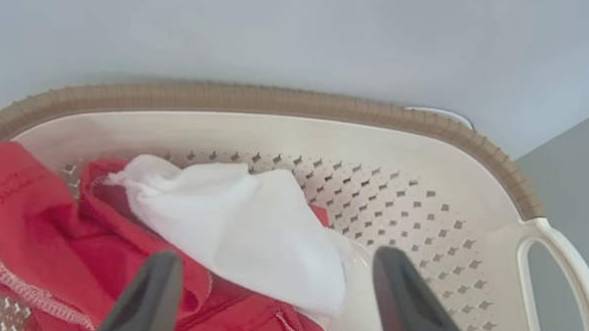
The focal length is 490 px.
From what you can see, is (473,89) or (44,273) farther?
(473,89)

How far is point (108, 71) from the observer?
0.232m

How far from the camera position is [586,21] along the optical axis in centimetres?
22.7

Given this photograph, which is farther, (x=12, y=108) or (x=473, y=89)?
(x=473, y=89)

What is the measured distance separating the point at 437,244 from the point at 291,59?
6.61 inches

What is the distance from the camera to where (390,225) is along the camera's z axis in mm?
351

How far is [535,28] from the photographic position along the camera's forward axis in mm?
229

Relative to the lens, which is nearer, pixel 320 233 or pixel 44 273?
pixel 44 273

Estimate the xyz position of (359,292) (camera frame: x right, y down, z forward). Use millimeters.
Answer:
(52, 101, 372)

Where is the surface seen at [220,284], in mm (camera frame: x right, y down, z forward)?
(-39, 66, 257)

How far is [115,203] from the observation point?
0.243m

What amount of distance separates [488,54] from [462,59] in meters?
0.013

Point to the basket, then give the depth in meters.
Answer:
[256, 96], 0.251 meters

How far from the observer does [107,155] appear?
0.249 m

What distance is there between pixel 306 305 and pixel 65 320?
12.7 centimetres

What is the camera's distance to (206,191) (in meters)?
0.229

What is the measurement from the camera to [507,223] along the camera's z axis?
28.0 centimetres

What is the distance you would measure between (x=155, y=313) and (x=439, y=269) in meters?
0.275
